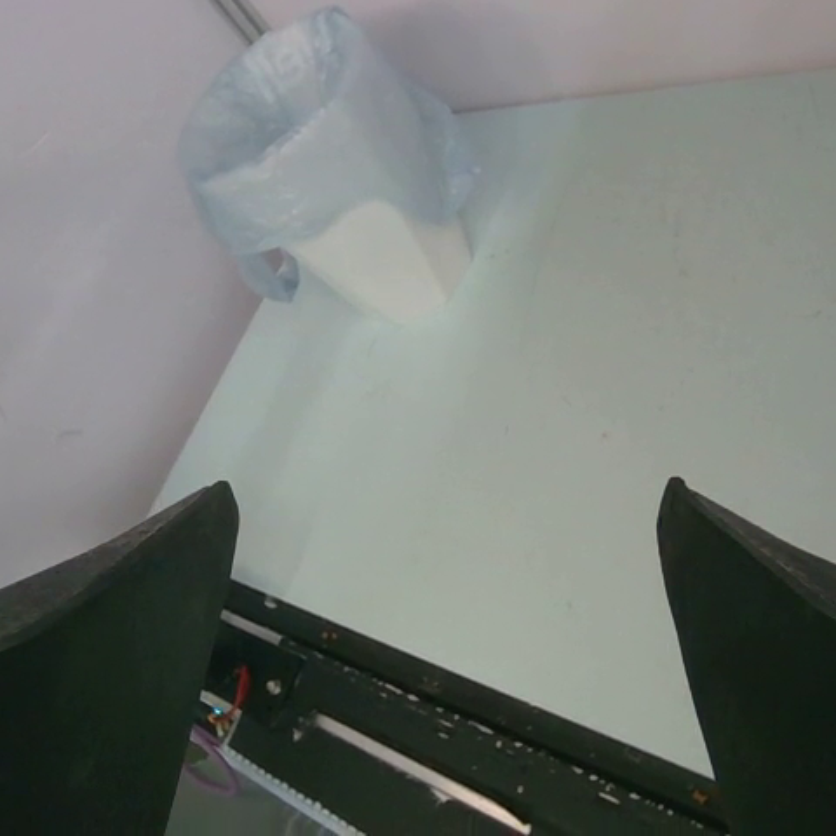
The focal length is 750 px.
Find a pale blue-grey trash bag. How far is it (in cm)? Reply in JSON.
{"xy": [314, 134], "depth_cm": 66.7}
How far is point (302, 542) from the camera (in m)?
0.824
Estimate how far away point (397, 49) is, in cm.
100.1
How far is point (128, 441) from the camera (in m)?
1.011
